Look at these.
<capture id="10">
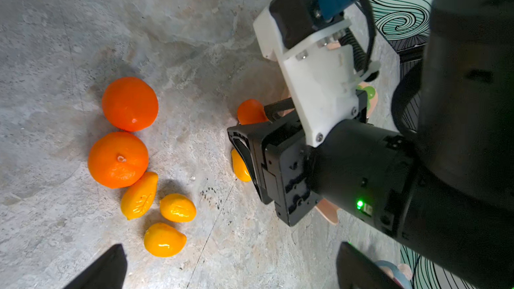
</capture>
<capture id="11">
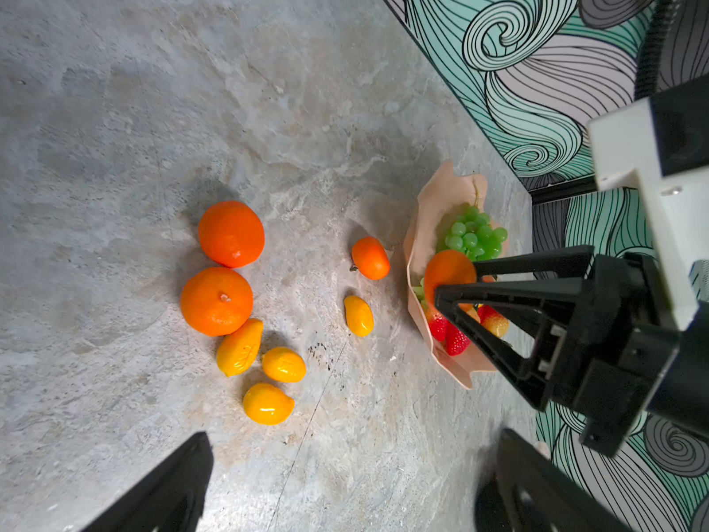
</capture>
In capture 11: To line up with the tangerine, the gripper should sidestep left.
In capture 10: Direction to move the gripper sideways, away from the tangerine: right.
